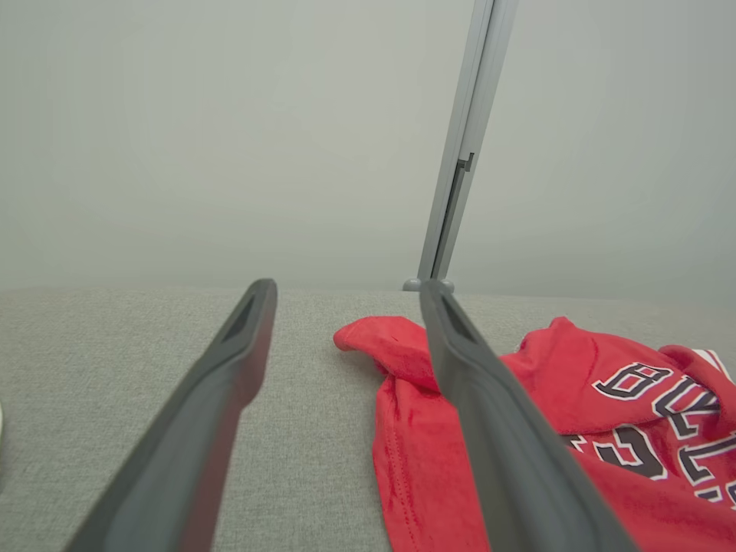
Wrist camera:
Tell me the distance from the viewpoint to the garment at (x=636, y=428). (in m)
about 0.281 m
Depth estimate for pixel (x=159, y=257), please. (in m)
about 0.701 m
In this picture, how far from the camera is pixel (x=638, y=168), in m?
about 0.732 m
